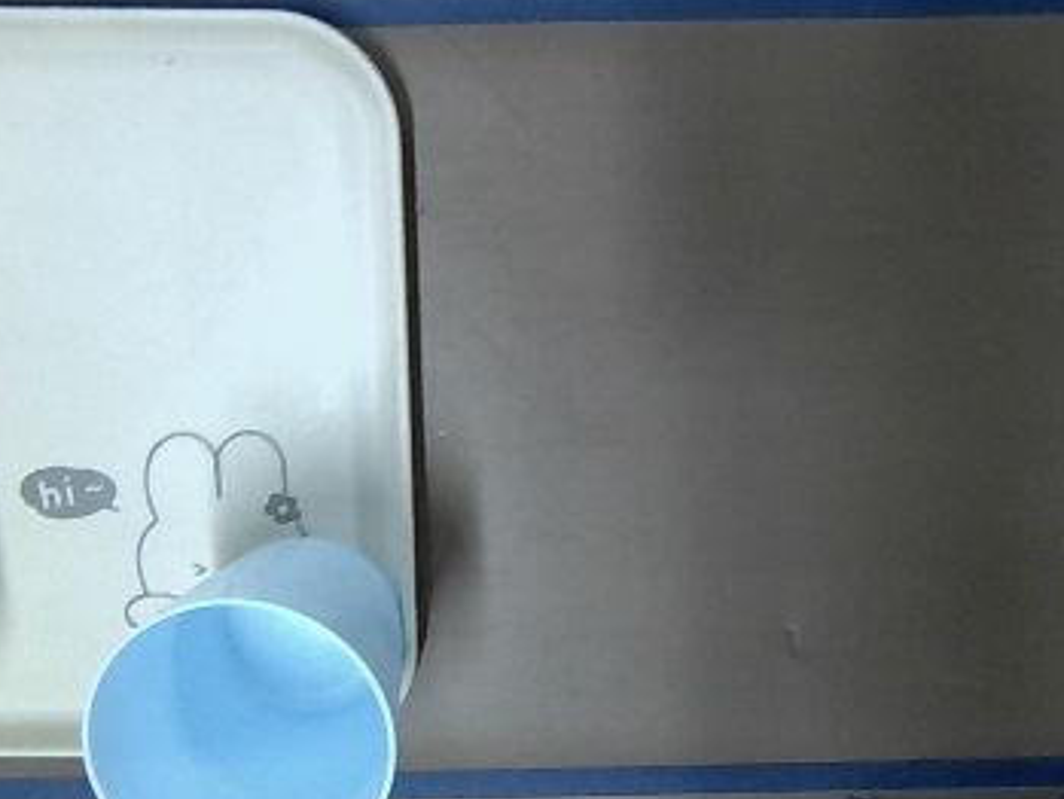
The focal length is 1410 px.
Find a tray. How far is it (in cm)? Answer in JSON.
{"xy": [117, 364], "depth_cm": 41.3}
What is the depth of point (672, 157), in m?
0.405
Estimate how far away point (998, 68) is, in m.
0.402
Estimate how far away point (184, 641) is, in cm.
40.1
